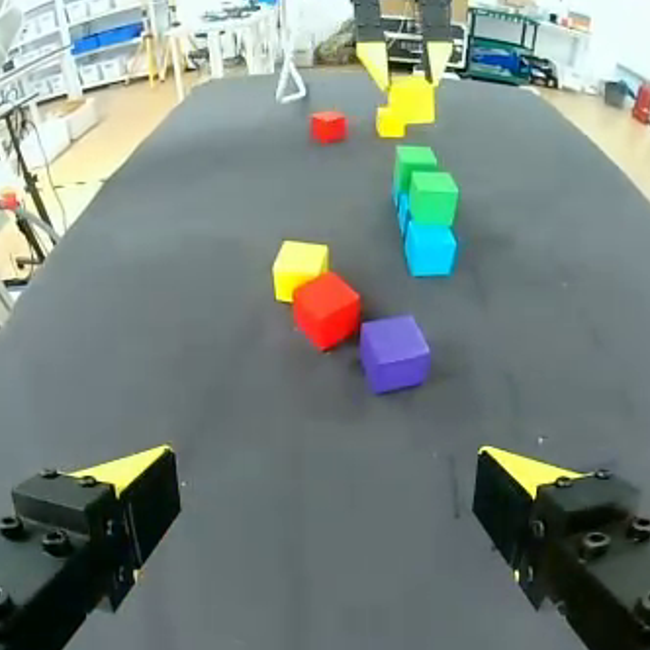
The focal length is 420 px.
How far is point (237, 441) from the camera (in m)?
0.209
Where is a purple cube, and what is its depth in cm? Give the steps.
Position in the image: (394, 351)
Endpoints: (387, 317), (402, 390)
Span in pixels = √((402 − 387)² + (390 − 317)²) = 75 px
Physical span ≈ 4.2 cm
Depth = focal length × physical span ÷ span in pixels = 420 × 4.2 ÷ 75 = 23.5 cm
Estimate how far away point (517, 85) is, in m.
3.438
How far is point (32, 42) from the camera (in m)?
3.060
